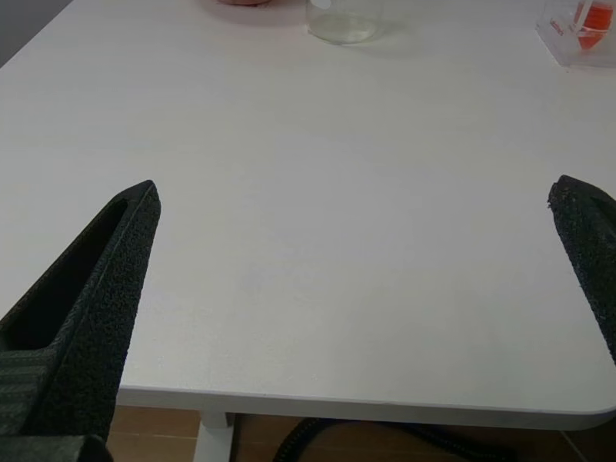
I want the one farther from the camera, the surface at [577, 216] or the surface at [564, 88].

The surface at [564, 88].

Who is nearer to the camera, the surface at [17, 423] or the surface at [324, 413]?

The surface at [17, 423].

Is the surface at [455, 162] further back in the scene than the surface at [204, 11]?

No.

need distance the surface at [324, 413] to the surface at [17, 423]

7.0 inches.

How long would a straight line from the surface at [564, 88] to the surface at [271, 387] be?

14.4 inches.

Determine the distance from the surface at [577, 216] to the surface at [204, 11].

18.7 inches.

